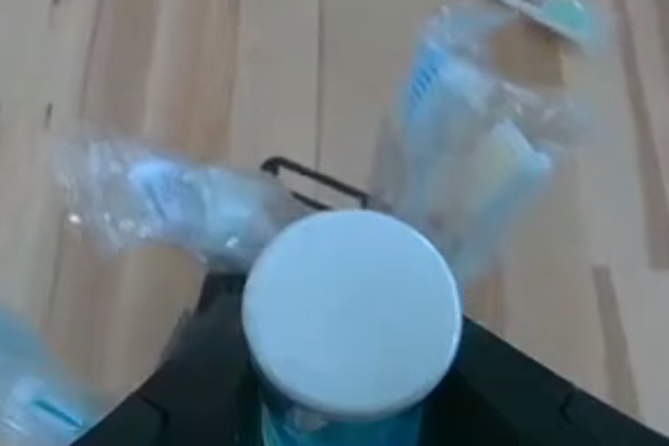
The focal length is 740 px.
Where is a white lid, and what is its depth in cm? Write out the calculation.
Location: (351, 299)
Edges: (244, 314), (460, 314)
Apparent size = 460 - 244 = 216 px
Physical size ≈ 2.3 cm
Depth = focal length · physical size / apparent size = 740 · 2.3 / 216 = 7.9 cm
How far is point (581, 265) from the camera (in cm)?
35.1
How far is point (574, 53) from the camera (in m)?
0.41
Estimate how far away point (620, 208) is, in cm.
36.5
